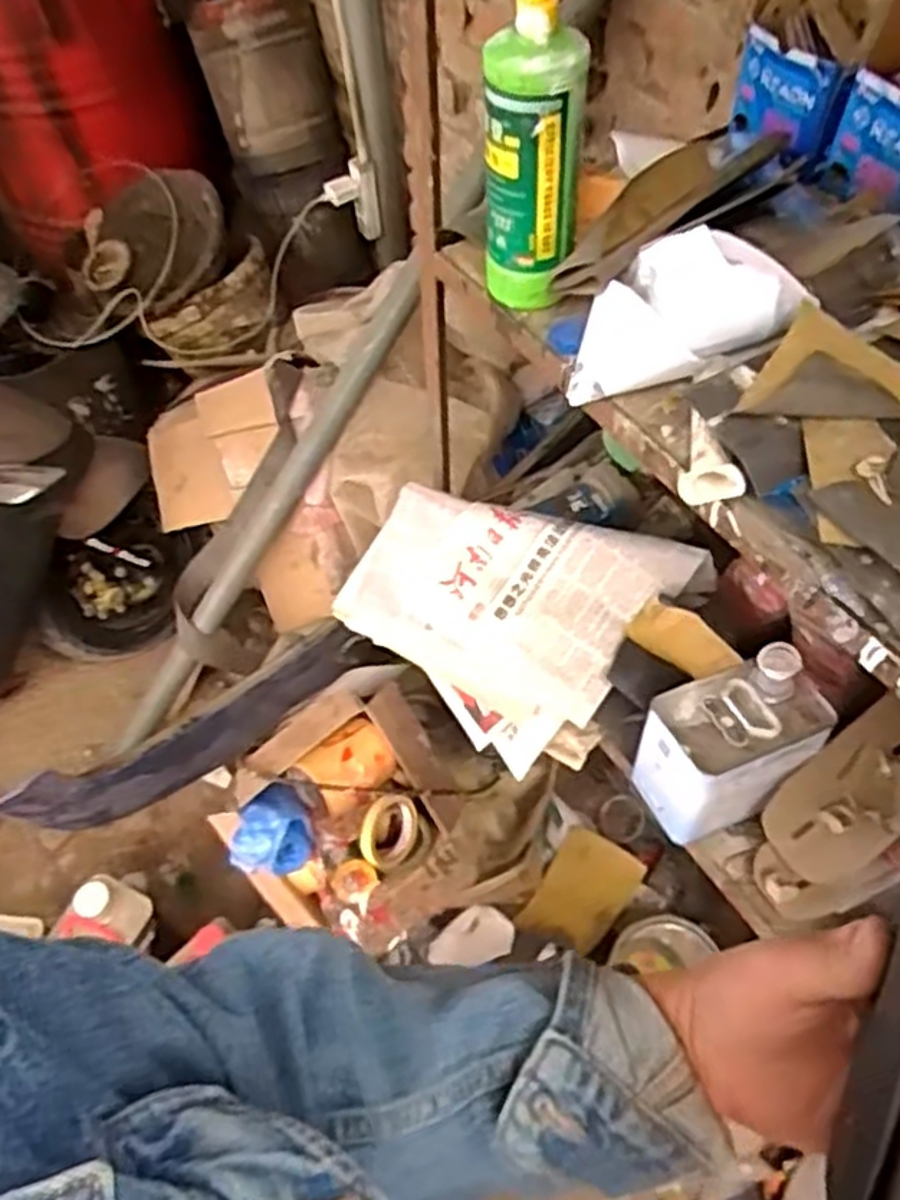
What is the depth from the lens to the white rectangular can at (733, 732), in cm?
99.2
